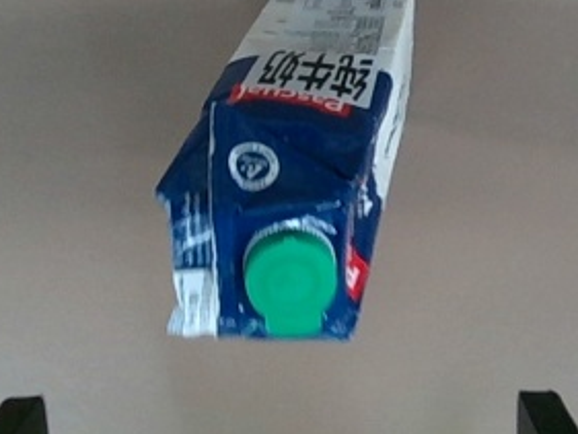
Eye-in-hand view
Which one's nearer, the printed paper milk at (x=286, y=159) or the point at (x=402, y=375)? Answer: printed paper milk at (x=286, y=159)
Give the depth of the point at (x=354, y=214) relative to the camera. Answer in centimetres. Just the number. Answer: 26.8
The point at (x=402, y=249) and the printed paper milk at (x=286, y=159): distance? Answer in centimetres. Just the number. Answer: 24.6
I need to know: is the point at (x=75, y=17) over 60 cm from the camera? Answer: No
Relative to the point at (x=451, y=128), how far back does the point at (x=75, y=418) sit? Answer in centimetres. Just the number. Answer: 21.6
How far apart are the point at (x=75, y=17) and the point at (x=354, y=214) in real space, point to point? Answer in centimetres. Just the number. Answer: 26.4
